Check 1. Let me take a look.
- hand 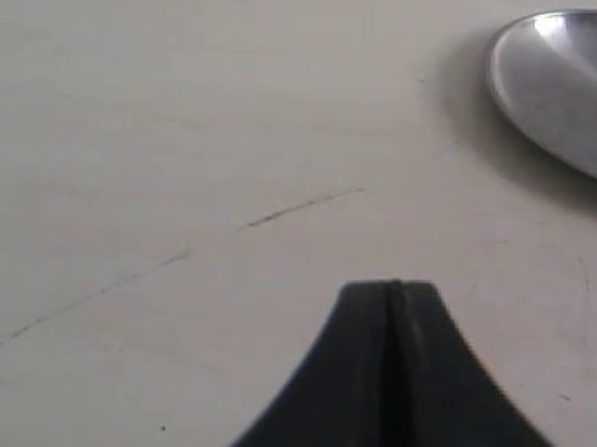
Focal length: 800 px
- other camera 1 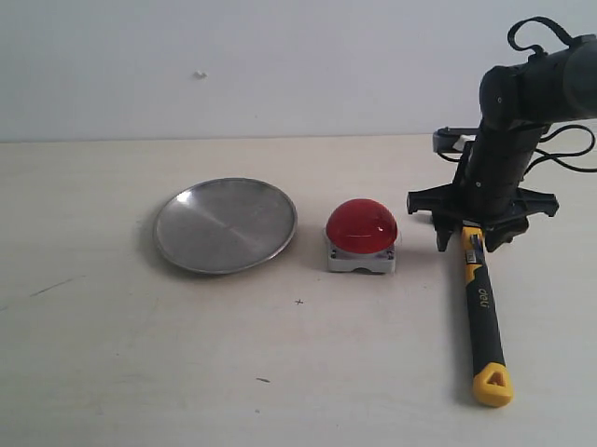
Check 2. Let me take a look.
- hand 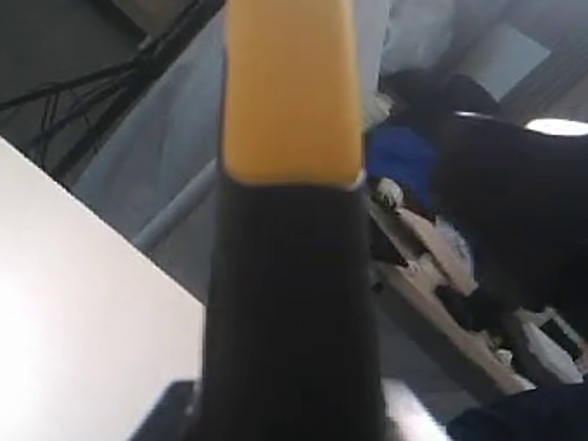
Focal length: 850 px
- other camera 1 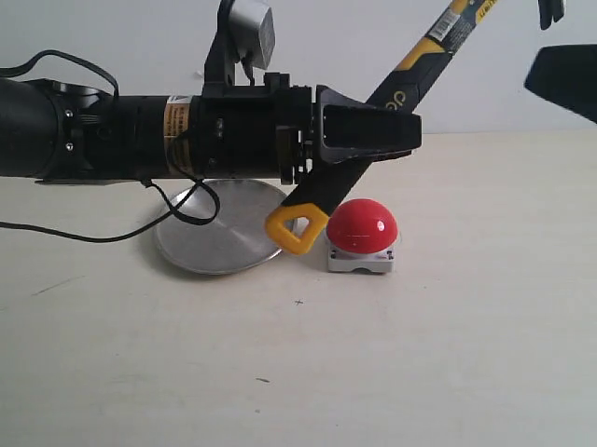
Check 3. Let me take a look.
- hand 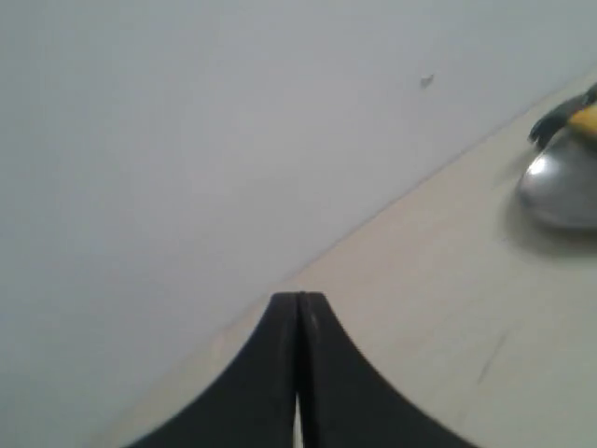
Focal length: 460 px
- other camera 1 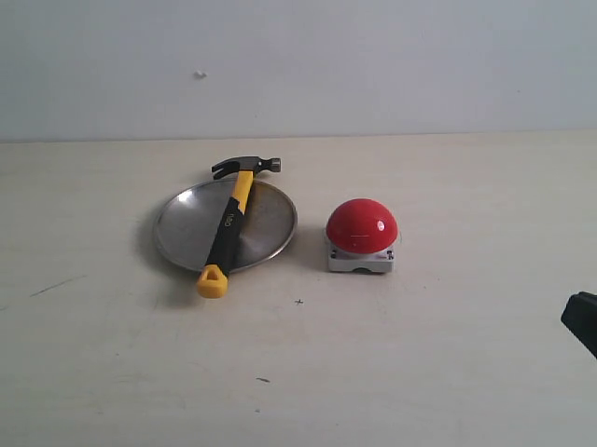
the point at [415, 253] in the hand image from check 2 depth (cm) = 166.2
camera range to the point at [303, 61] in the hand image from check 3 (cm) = 61.9
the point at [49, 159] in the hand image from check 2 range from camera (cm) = 222.6
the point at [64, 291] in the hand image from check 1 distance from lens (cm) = 35.0
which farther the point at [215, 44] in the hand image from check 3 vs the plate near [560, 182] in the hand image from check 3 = point at [215, 44] in the hand image from check 3
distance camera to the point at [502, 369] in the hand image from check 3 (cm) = 35.7
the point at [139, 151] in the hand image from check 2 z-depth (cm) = 214.4
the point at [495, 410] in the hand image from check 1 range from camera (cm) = 8.3
